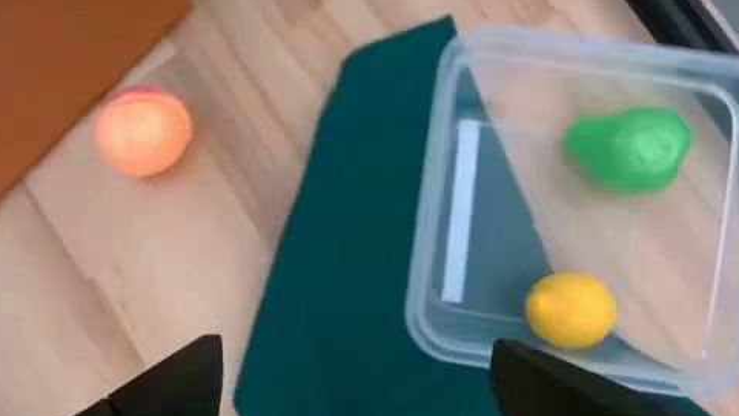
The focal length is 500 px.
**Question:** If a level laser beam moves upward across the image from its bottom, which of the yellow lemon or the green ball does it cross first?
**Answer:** the yellow lemon

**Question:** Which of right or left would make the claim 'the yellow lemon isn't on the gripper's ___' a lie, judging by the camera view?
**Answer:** right

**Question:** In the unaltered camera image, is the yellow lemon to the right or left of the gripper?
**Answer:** right

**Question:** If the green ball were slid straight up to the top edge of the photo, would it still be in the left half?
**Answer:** no

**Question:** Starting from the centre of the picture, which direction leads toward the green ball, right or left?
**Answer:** right

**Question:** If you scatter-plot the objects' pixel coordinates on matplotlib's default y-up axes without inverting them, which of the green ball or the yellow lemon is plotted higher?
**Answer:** the yellow lemon

